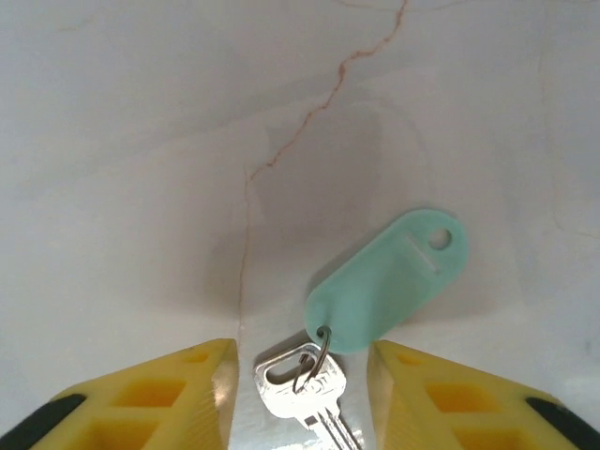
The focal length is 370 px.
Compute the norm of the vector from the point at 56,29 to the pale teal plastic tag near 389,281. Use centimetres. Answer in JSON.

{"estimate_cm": 10.8}

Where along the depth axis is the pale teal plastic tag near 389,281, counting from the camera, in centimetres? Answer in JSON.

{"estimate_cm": 9.9}

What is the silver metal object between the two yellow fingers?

A key

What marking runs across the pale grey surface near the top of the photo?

A jagged reddish-brown crack

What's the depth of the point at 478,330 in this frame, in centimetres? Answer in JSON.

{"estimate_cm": 10.1}

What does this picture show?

A silver key attached to a teal plastic tag lies on a cracked grey surface, near the yellow fingers of a gripper.

